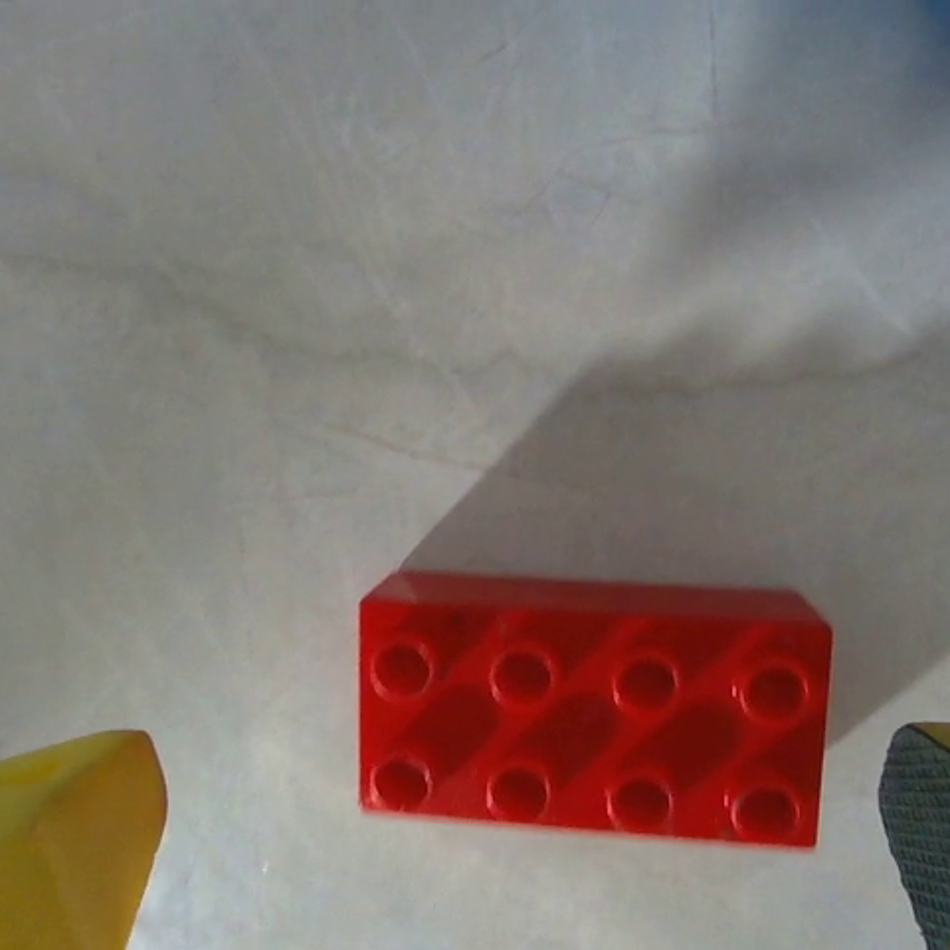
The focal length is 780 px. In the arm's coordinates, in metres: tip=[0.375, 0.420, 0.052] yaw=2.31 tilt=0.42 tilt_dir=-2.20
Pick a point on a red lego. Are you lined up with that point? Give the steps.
Red lego: pixel (553, 703)
Where the gripper would land: (531, 731)
Error right in the image ~ 0.003 m
Error up in the image ~ 0.004 m
Image right, in the arm's axes = (cos(yaw), sin(yaw)) = (cos(2.31), sin(2.31)) = (-0.674, 0.739)
Image up, in the arm's axes = (-sin(yaw), cos(yaw)) = (-0.739, -0.674)
Move = error right * image right + error up * image up = 0.003 * (-0.674, 0.739) + 0.004 * (-0.739, -0.674) = (-0.005, 0.000) m
New position = tip + move = (0.375, 0.420) + (-0.005, 0.000) = (0.370, 0.420) m
Distance to move = sqrt((-0.005)**2 + 0.000**2) = 0.005 m
Lined up (within 0.02 m)? 0.005 < 0.02, so yes
